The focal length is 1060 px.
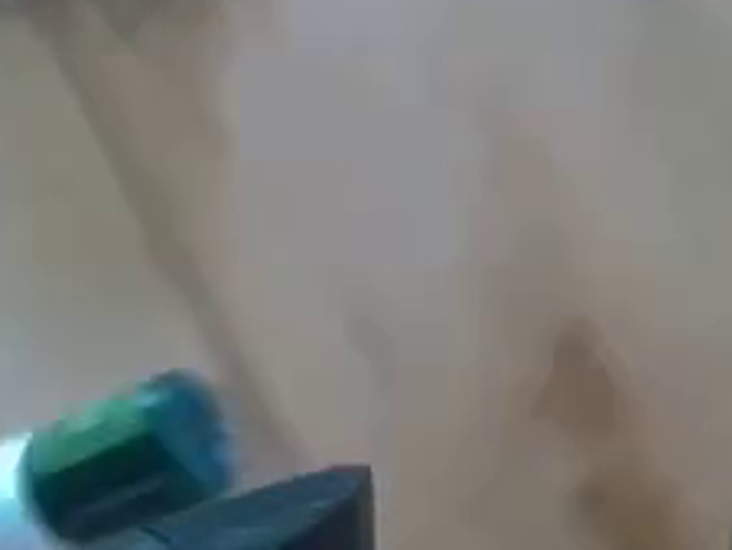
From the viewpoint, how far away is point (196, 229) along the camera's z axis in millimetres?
162

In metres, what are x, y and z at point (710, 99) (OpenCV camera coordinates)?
(0.048, -0.024, 0.142)

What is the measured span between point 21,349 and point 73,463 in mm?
27

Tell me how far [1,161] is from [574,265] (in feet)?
0.30

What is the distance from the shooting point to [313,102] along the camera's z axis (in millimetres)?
159

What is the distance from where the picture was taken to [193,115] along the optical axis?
0.16 meters

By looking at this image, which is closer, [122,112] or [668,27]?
[668,27]

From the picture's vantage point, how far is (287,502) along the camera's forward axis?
96 millimetres

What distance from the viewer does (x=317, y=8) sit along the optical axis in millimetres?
160

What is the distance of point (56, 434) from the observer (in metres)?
0.16

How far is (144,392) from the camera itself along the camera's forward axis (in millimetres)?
155

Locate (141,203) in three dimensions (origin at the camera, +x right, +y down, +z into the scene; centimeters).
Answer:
(-3.4, -1.1, 16.5)

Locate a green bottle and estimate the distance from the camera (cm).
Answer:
(73, 476), 15.2 cm

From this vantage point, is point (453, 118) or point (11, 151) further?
point (11, 151)

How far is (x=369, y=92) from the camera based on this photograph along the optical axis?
0.16m

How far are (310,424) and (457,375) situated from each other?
0.02m

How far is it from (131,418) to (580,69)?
0.261 ft
